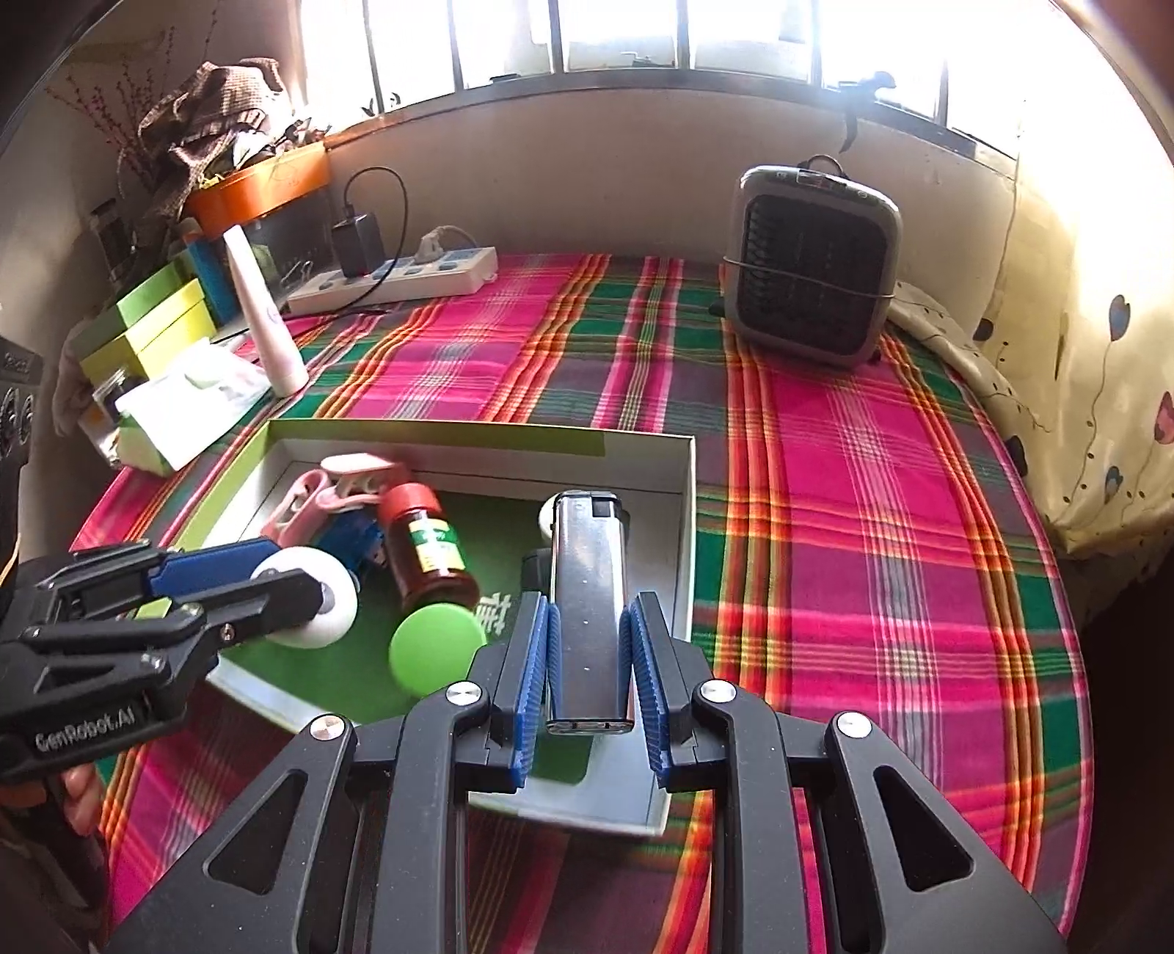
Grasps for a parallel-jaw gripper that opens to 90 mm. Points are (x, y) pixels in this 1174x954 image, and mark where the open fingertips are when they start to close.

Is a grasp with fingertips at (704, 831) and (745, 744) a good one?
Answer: No

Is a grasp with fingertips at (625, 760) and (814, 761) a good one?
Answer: No

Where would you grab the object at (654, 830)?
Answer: [[578, 782], [579, 865]]

